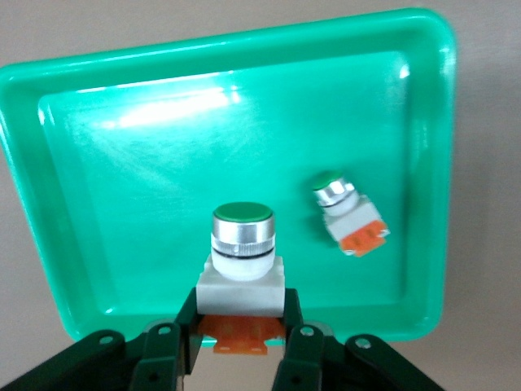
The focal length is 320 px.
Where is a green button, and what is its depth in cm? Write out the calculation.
Location: (236, 212)
Endpoints: (214, 212), (272, 212)
Span in the image = 272 - 214 = 58 px
Physical span: about 2.5 cm
Depth = focal length * physical span / span in the image = 320 * 2.5 / 58 = 13.8 cm
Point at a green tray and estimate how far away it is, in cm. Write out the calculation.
Location: (127, 142)
Endpoints: (13, 174), (448, 174)
Span in the image = 448 - 13 = 435 px
Physical span: about 33.3 cm
Depth = focal length * physical span / span in the image = 320 * 33.3 / 435 = 24.5 cm
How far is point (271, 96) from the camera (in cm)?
24.2
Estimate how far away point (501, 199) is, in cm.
25.1
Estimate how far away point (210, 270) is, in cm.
13.6
